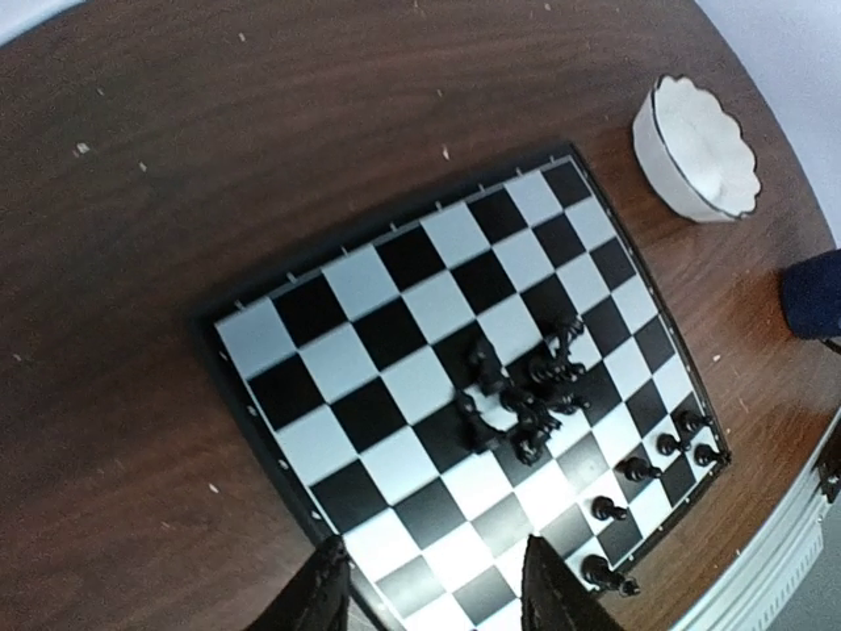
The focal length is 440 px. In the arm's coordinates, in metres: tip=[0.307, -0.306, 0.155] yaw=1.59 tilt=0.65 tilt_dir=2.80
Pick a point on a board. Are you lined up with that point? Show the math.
Board: pixel (334, 354)
Going straight down, the gripper lands at: (368, 474)
Offset right in the picture: about -0.020 m
Offset up in the picture: about 0.063 m
Picture right, in the arm's axes = (cos(yaw), sin(yaw)) = (cos(1.59), sin(1.59)) = (-0.019, 1.000)
Picture up, in the arm's axes = (-sin(yaw), cos(yaw)) = (-1.000, -0.019)
Move = offset right * picture right + offset up * picture up = -0.020 * (-0.019, 1.000) + 0.063 * (-1.000, -0.019) = (-0.063, -0.021) m
Target = tip + move = (0.307, -0.306) + (-0.063, -0.021) = (0.244, -0.327) m
Distance to move = sqrt((-0.063)^2 + (-0.021)^2) = 0.066 m
Lined up (within 0.02 m)? 0.066 >= 0.02, so no
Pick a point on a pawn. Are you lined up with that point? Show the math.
Pawn: pixel (637, 469)
Going straight down, the gripper lands at: (368, 474)
Offset right in the picture: about 0.171 m
Offset up in the picture: about -0.008 m
Picture right, in the arm's axes = (cos(yaw), sin(yaw)) = (cos(1.59), sin(1.59)) = (-0.019, 1.000)
Picture up, in the arm's axes = (-sin(yaw), cos(yaw)) = (-1.000, -0.019)
Move = offset right * picture right + offset up * picture up = 0.171 * (-0.019, 1.000) + (-0.008) * (-1.000, -0.019) = (0.005, 0.171) m
Target = tip + move = (0.307, -0.306) + (0.005, 0.171) = (0.312, -0.135) m
Distance to move = sqrt(0.005^2 + 0.171^2) = 0.171 m
Lined up (within 0.02 m)? 0.171 >= 0.02, so no
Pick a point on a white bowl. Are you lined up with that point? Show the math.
White bowl: pixel (693, 154)
Going straight down, the gripper lands at: (368, 474)
Offset right in the picture: about 0.287 m
Offset up in the picture: about 0.260 m
Picture right, in the arm's axes = (cos(yaw), sin(yaw)) = (cos(1.59), sin(1.59)) = (-0.019, 1.000)
Picture up, in the arm's axes = (-sin(yaw), cos(yaw)) = (-1.000, -0.019)
Move = offset right * picture right + offset up * picture up = 0.287 * (-0.019, 1.000) + 0.260 * (-1.000, -0.019) = (-0.265, 0.282) m
Target = tip + move = (0.307, -0.306) + (-0.265, 0.282) = (0.042, -0.024) m
Distance to move = sqrt((-0.265)^2 + 0.282^2) = 0.387 m
Lined up (within 0.02 m)? 0.387 >= 0.02, so no
